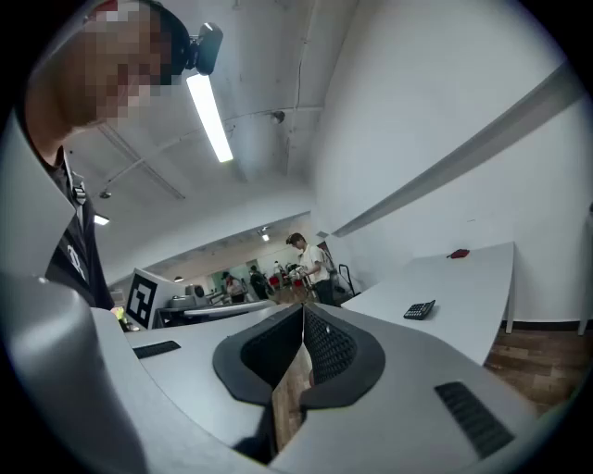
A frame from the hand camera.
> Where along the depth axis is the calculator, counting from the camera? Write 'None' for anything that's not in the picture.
0.44 m
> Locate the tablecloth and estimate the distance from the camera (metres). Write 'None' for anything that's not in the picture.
None
